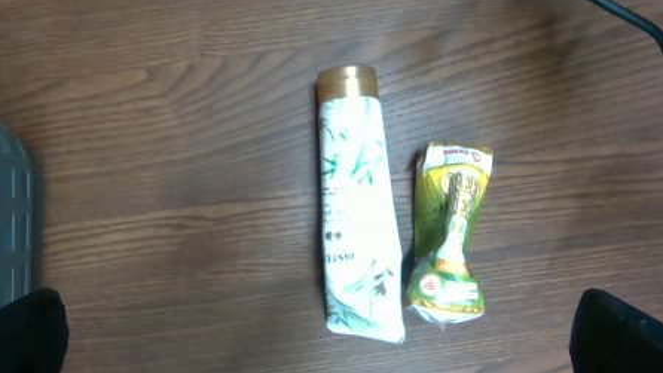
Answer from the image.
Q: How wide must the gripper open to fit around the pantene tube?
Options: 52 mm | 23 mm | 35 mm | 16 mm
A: 52 mm
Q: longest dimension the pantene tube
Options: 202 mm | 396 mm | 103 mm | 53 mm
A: 202 mm
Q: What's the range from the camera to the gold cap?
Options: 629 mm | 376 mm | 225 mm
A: 376 mm
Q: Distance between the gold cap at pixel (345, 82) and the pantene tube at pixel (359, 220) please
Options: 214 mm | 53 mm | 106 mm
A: 106 mm
